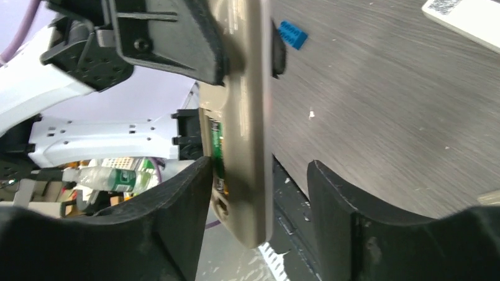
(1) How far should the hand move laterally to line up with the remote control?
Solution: Left: 8 mm.
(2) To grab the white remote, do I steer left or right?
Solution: Right.
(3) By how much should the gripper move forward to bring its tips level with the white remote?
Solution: About 184 mm.
